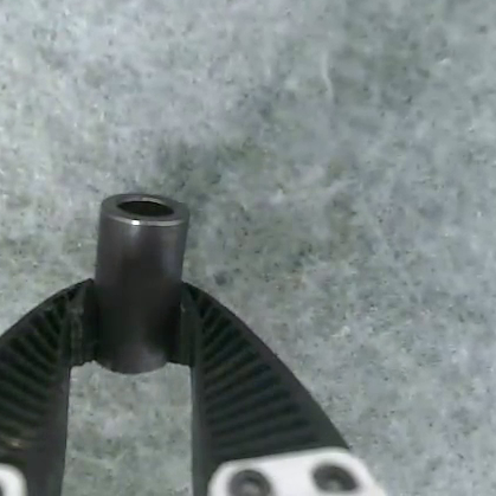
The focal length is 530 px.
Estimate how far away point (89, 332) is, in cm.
11.6
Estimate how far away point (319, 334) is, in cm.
14.5
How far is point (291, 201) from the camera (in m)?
0.137
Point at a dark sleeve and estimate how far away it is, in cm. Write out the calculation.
Pixel: (139, 261)
Endpoints: (131, 373), (146, 194)
Size in pixels = √((146 − 131)² + (373 − 194)²) = 180 px
True size ≈ 4.0 cm
Depth = focal length × true size ÷ size in pixels = 530 × 4.0 ÷ 180 = 11.8 cm
